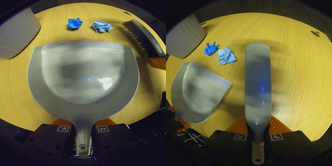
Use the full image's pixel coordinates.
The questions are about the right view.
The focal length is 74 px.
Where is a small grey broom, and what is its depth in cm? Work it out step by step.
Location: (257, 83)
Opposite edges: (244, 104), (271, 104)
Size in pixels = 271 - 244 = 27 px
True size ~ 3.4 cm
Depth = focal length * true size / size in pixels = 74 * 3.4 / 27 = 9.3 cm
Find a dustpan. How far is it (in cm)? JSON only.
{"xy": [197, 92], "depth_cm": 17.4}
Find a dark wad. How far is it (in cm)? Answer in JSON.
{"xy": [210, 49], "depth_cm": 17.0}
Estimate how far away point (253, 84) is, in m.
0.087
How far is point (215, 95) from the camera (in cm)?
17.5
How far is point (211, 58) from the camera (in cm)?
18.4
